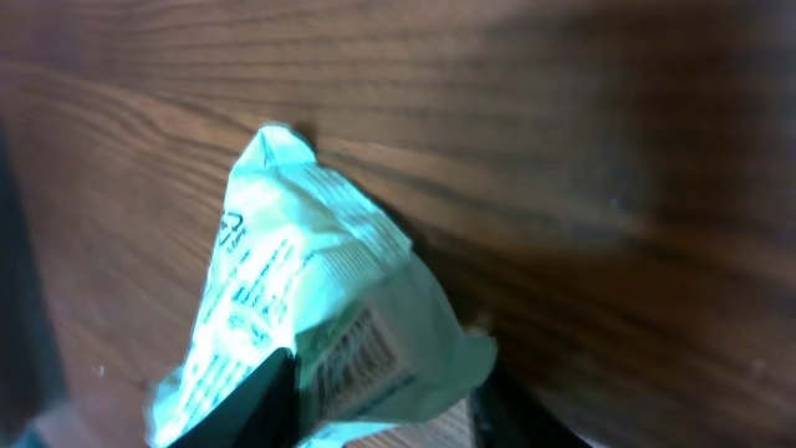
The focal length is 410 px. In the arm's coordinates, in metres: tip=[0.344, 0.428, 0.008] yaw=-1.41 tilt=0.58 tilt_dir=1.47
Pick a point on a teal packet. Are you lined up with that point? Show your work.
Teal packet: at (321, 288)
Going straight down, the gripper lands at: (393, 370)
Gap right in the picture: about -0.009 m
Gap up in the picture: about 0.024 m
Picture right, in the arm's axes = (cos(yaw), sin(yaw)) = (cos(-1.41), sin(-1.41)) = (0.160, -0.987)
Picture up, in the arm's axes = (-sin(yaw), cos(yaw)) = (0.987, 0.160)
Move = gap right * picture right + gap up * picture up = -0.009 * (0.160, -0.987) + 0.024 * (0.987, 0.160) = (0.022, 0.013) m
Target = tip + move = (0.344, 0.428) + (0.022, 0.013) = (0.366, 0.441) m
Distance to move = sqrt(0.022^2 + 0.013^2) = 0.026 m
Lined up (within 0.02 m)? 0.026 >= 0.02, so no
